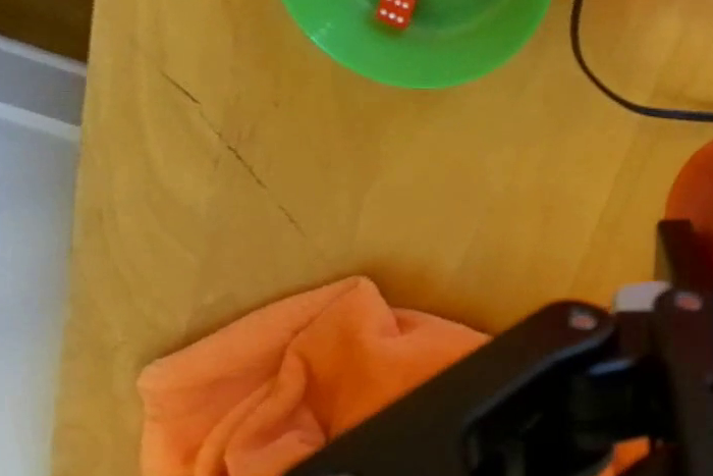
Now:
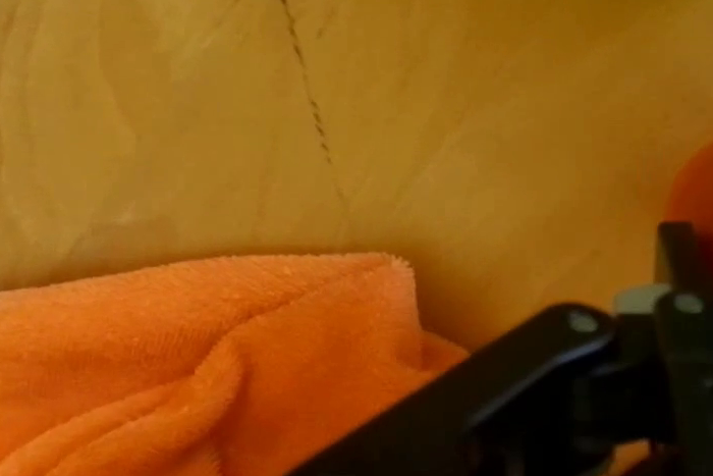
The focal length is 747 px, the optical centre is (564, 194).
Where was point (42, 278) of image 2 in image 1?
[179, 344]
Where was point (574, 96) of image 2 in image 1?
[426, 155]
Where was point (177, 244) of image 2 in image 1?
[242, 304]
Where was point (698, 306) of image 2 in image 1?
on the gripper
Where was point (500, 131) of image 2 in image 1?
[393, 188]
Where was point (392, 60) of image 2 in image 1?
[315, 170]
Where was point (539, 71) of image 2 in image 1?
[400, 148]
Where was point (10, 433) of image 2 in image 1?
[200, 428]
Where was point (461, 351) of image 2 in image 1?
[421, 314]
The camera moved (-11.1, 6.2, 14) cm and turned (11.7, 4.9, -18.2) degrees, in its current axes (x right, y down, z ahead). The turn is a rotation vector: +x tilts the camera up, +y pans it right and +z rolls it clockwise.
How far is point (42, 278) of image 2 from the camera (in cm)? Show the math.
Match in image 1: (179, 344)
Lens distortion: small
With the camera's turn undone = (179, 344) rotated by (-11.7, -4.9, 18.2) degrees = (17, 366)
Shift in y = 366 - 278 = 88 px
Pixels from centre = 366 - 194 = 172 px
Depth = (focal length * move down - pixels from centre * move ahead) / shift = (747 * 6.2 - 172 * 14) / 88 = (4631.4 - 2408) / 88 = 2223.4 / 88 = 25.3 cm
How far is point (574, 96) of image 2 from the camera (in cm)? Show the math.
Match in image 1: (426, 155)
Lens distortion: small
With the camera's turn undone = (426, 155) rotated by (-11.7, -4.9, 18.2) degrees = (354, 254)
Shift in x = 354 - 574 = -220 px
Pixels from centre = 354 - 564 = -210 px
Depth = (focal length * move right - pixels from centre * move ahead) / shift = (747 * (-11.1) - (-210) * 14) / (-220) = (-8291.7 - (-2940)) / (-220) = -5351.7 / (-220) = 24.3 cm
